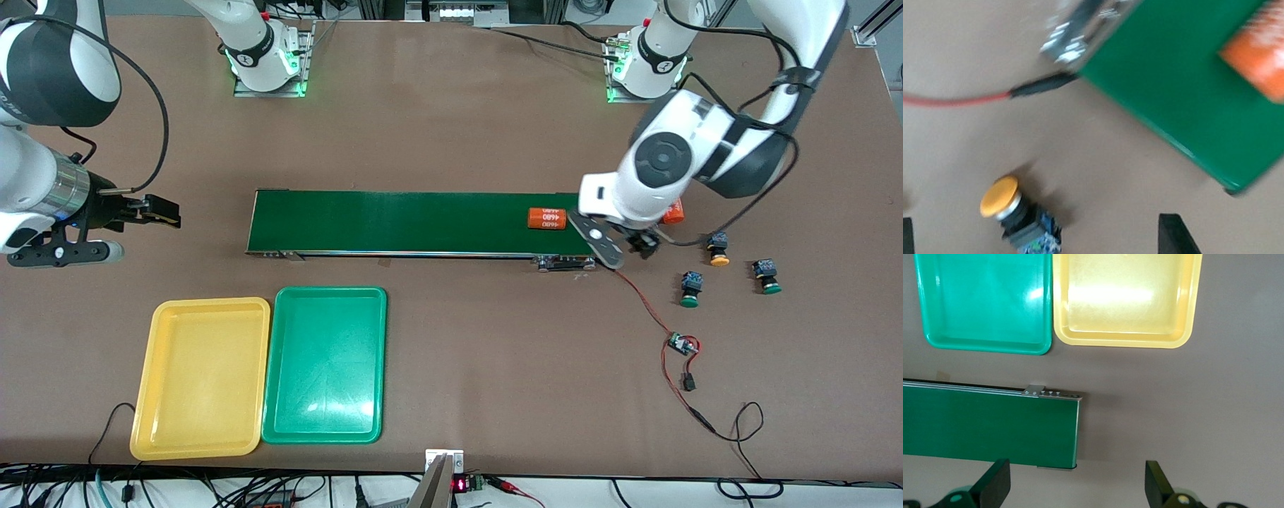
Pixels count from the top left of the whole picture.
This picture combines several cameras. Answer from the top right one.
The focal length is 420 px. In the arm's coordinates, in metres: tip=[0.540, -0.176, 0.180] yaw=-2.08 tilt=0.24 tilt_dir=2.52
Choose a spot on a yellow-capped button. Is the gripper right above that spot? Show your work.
Yellow-capped button: at (1021, 213)
Spot straight below the gripper: (1057, 70)
Error right in the image ~ -0.032 m
Error up in the image ~ -0.122 m
Image right, in the arm's axes = (cos(yaw), sin(yaw)) = (cos(-2.08), sin(-2.08)) = (-0.487, -0.873)
Image up, in the arm's axes = (-sin(yaw), cos(yaw)) = (0.873, -0.487)
Move = error right * image right + error up * image up = -0.032 * (-0.487, -0.873) + (-0.122) * (0.873, -0.487) = (-0.091, 0.087) m
Target = tip + move = (0.540, -0.176) + (-0.091, 0.087) = (0.449, -0.089) m
Length of the move = sqrt((-0.091)**2 + 0.087**2) = 0.126 m
Lined up (within 0.02 m)? 0.126 >= 0.02, so no
